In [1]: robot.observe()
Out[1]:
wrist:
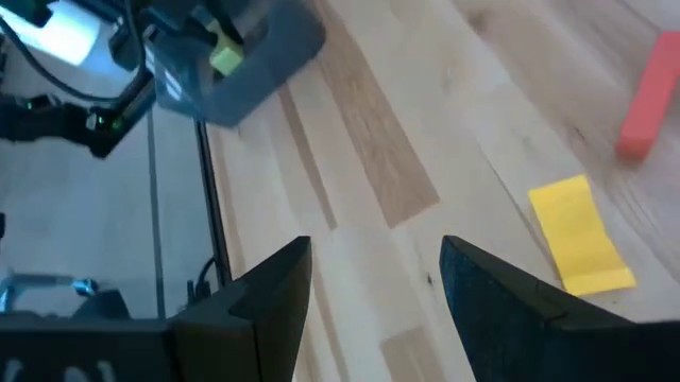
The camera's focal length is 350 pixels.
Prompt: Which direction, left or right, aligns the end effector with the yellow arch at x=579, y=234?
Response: right

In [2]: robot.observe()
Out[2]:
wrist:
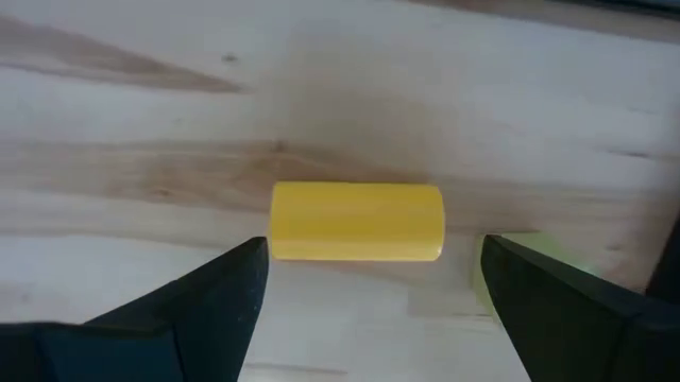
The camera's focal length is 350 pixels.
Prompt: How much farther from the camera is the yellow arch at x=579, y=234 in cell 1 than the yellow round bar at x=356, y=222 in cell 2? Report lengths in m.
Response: 0.072 meters

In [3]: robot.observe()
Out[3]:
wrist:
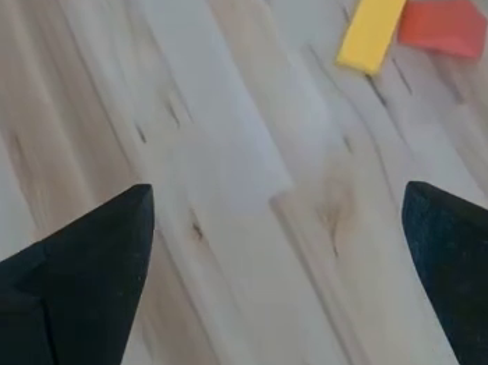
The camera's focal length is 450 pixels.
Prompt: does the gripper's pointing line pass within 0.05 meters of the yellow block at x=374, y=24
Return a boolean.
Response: false

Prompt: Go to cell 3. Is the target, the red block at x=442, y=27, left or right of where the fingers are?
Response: right

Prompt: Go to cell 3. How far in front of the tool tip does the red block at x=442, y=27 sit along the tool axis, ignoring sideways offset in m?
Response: 0.210 meters

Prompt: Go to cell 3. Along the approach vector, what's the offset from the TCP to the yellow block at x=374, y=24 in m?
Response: 0.216 meters

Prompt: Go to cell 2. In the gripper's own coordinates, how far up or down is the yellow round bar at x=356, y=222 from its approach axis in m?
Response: 0.005 meters up

